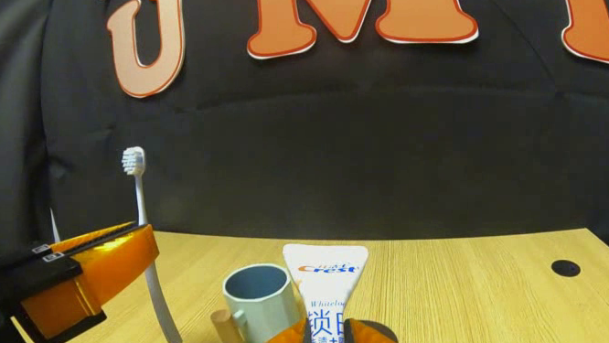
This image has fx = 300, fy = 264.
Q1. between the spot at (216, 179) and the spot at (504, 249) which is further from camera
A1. the spot at (216, 179)

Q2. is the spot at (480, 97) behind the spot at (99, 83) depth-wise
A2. no

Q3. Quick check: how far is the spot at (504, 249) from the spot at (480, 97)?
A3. 27.1 cm

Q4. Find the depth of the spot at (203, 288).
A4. 40.5 cm

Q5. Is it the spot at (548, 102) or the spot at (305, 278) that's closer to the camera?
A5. the spot at (305, 278)

